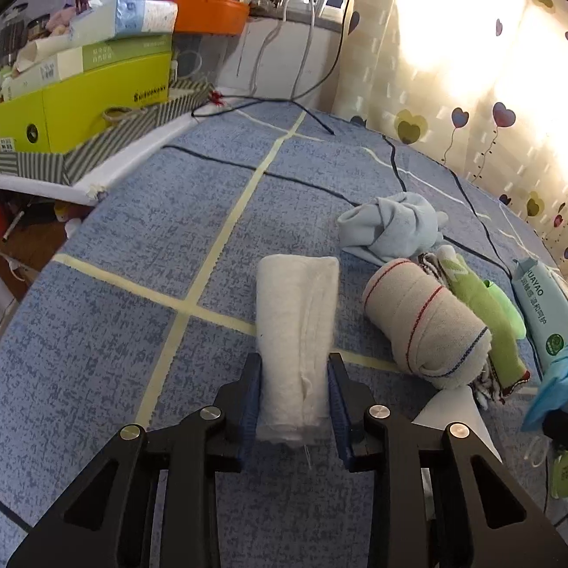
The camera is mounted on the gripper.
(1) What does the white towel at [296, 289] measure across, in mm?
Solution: 31 mm or so.
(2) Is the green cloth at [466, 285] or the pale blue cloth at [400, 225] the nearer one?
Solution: The green cloth, I think.
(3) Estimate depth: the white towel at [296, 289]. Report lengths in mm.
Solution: 133 mm.
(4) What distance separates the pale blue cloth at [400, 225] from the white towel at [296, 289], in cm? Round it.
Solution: Straight line: 9 cm.
